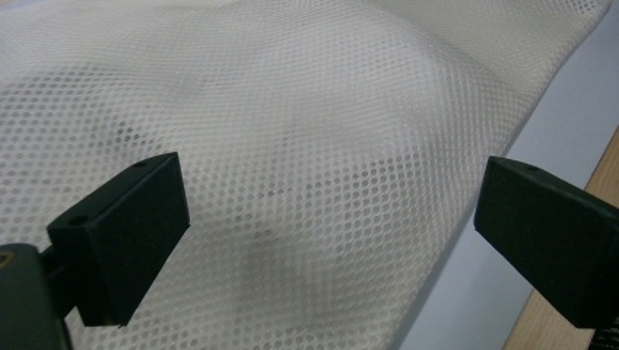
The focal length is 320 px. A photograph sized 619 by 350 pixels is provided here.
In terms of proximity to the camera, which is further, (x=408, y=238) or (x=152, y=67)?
(x=152, y=67)

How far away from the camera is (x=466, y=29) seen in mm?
230

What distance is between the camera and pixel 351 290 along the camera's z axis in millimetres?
136

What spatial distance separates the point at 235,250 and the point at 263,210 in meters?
0.021

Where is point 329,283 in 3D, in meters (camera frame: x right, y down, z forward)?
(0.008, 0.047, 0.138)

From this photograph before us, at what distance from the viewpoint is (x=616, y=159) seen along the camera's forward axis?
17.5cm

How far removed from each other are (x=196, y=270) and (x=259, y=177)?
0.051 metres

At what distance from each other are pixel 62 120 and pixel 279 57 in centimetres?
12.3

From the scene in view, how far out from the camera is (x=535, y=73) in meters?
0.200

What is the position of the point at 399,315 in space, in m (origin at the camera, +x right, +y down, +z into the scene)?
(0.036, 0.057, 0.128)

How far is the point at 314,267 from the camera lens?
14.1 centimetres

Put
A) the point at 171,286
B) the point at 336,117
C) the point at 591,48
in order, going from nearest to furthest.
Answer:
the point at 171,286 → the point at 336,117 → the point at 591,48

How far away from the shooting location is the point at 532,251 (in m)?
0.078

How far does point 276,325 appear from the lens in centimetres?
13.0

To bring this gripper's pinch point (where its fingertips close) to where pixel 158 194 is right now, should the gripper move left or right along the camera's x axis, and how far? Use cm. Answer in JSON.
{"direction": "left", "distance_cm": 4.9}

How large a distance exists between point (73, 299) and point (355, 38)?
0.190 metres

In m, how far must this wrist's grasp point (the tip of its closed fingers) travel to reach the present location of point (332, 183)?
0.042

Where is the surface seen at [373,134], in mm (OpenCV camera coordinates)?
(33, -21, 165)

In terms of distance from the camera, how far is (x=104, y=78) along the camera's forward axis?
0.574ft

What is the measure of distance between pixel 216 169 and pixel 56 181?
73mm

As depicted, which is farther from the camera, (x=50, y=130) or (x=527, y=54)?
(x=527, y=54)

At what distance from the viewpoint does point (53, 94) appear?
16.3cm

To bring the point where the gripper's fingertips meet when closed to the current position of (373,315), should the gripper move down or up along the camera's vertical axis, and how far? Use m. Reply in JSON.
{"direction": "down", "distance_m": 0.055}

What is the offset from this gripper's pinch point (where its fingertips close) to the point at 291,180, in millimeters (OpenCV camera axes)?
(-19, 0, 43)

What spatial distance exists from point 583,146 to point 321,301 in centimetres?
17.1

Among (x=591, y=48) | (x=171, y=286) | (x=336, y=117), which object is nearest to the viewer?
(x=171, y=286)

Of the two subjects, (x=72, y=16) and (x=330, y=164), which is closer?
(x=330, y=164)
